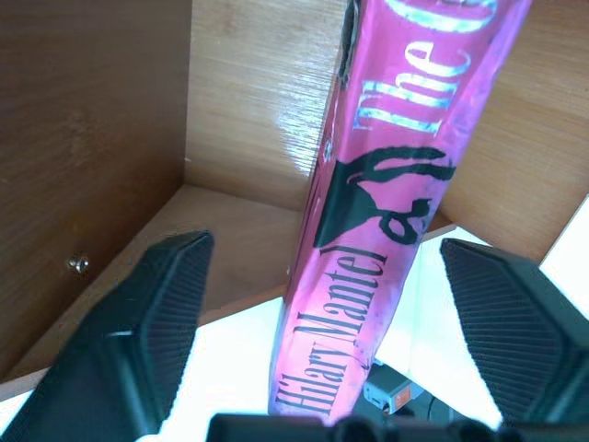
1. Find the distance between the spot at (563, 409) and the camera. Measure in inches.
2.5 in
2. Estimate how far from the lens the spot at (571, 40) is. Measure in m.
0.211 m
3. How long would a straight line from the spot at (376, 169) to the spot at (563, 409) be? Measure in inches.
2.3 in
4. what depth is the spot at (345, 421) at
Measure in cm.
5.6 cm
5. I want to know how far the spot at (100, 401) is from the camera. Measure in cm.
6.1 cm
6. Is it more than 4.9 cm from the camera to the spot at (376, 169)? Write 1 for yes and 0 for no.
1
